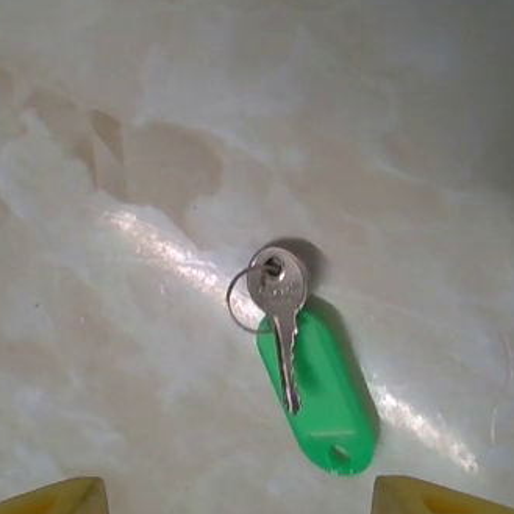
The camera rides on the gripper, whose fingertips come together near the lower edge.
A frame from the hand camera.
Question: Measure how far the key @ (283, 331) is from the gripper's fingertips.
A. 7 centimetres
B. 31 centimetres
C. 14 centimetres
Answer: A.

